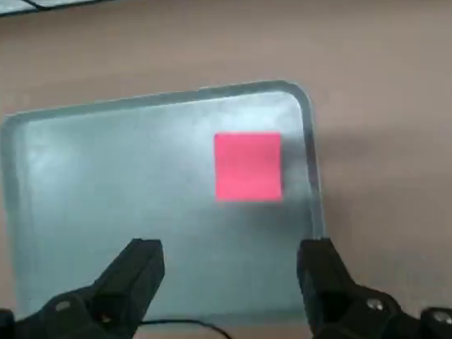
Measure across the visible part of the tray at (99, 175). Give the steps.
Actual size: about 35.9 cm
Edge pixels: (9, 231), (319, 195)
Size in pixels = sqrt((319 - 9)^2 + (231 - 195)^2) = 312 px
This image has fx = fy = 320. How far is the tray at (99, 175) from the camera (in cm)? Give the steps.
Depth = focal length * actual size / size in pixels = 320 * 35.9 / 312 = 36.8 cm
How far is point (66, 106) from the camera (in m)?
0.35
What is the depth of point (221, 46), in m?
0.34
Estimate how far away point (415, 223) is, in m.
0.33
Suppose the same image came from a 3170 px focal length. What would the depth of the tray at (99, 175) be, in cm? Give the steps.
Depth = focal length * actual size / size in pixels = 3170 * 35.9 / 312 = 364.8 cm
